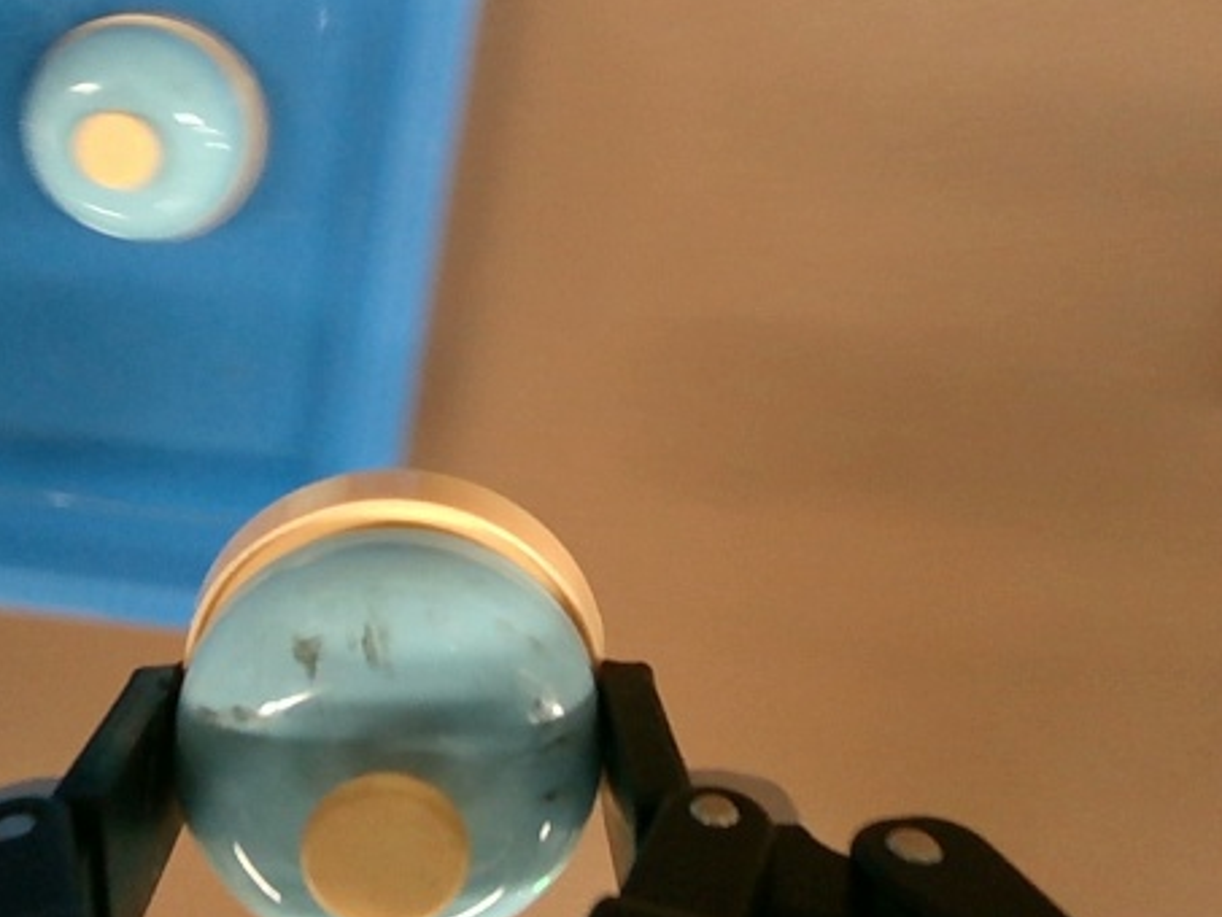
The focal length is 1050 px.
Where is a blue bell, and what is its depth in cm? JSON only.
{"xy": [384, 745], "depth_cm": 12.6}
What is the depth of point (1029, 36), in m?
0.307
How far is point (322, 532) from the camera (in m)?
0.146
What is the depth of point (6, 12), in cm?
29.2
